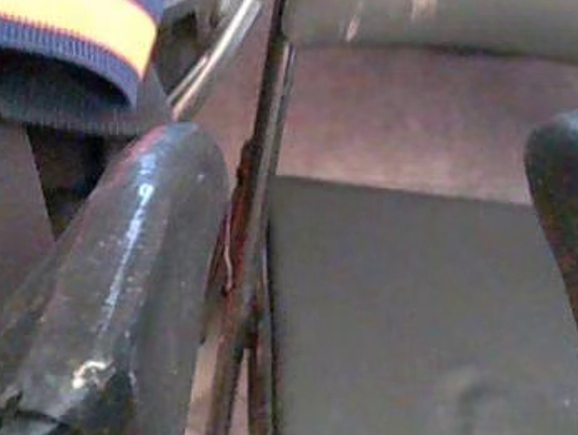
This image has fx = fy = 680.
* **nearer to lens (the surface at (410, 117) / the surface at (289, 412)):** the surface at (289, 412)
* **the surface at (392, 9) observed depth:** 475mm
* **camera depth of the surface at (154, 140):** 87mm
